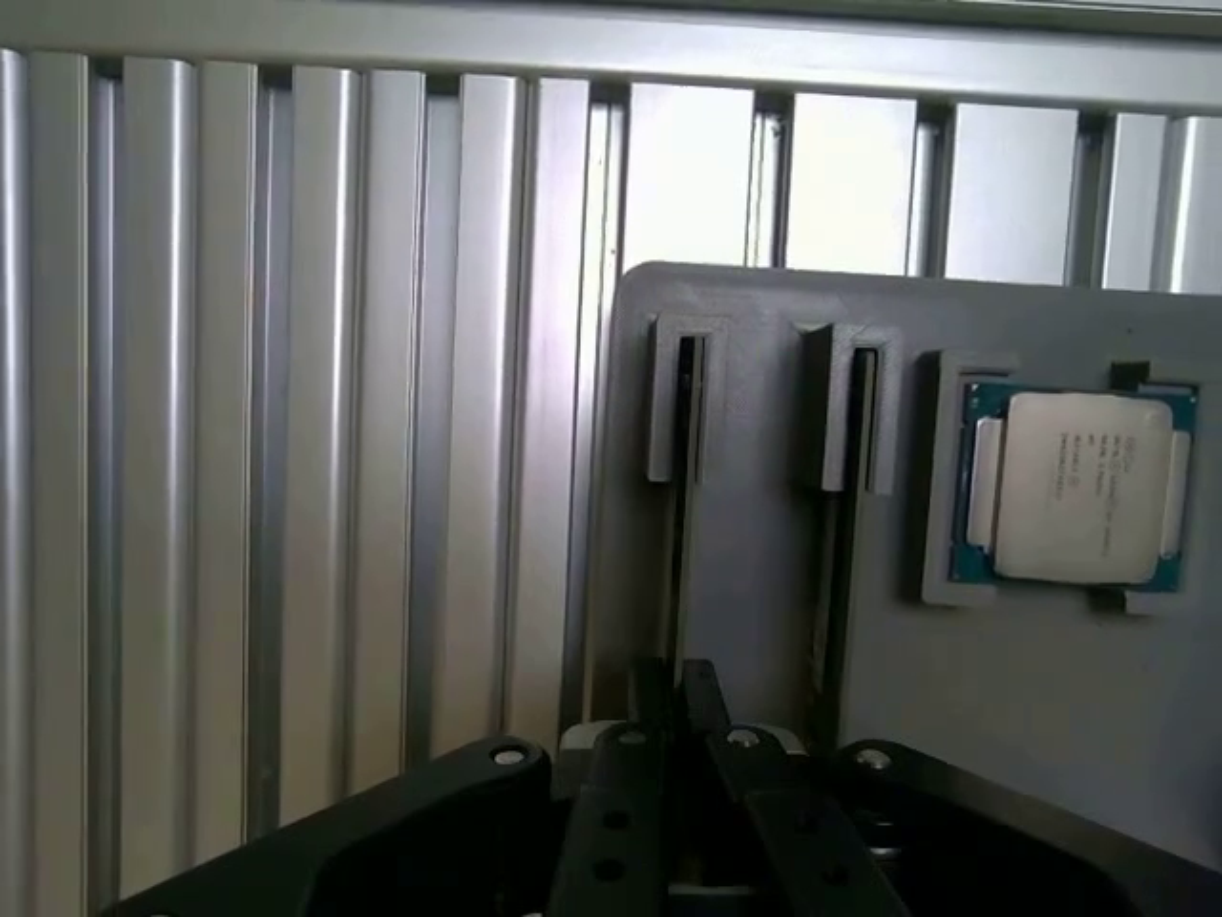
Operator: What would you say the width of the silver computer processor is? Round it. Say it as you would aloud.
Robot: four centimetres
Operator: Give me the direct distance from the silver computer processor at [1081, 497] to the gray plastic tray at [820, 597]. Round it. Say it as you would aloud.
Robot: six centimetres
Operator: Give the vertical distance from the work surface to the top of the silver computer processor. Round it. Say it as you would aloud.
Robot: two centimetres
